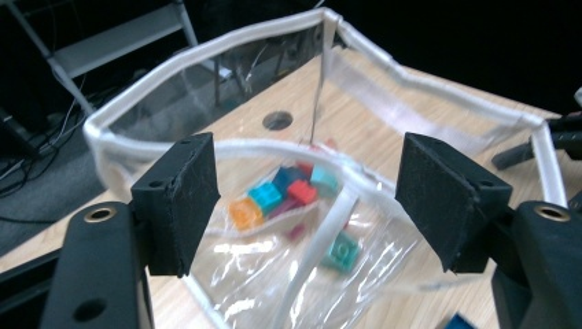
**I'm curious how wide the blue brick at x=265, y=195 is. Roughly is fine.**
~3 cm.

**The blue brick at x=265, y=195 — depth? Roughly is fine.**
~36 cm.

